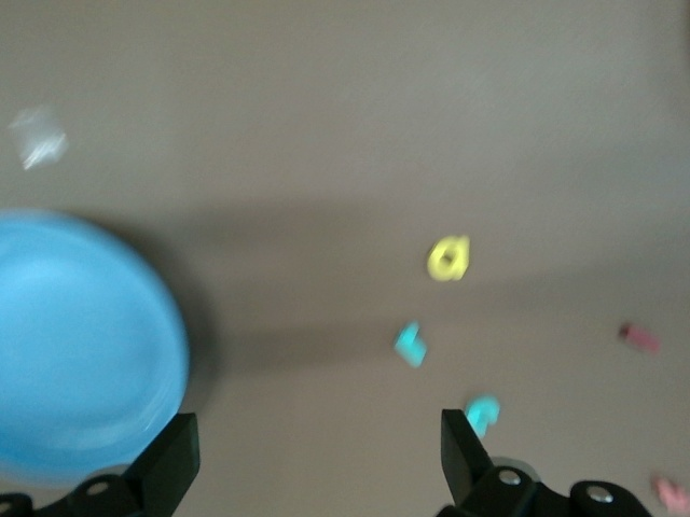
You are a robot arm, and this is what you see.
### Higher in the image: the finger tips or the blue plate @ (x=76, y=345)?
the blue plate @ (x=76, y=345)

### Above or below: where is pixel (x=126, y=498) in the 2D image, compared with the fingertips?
below

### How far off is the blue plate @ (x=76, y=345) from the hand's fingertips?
about 239 mm

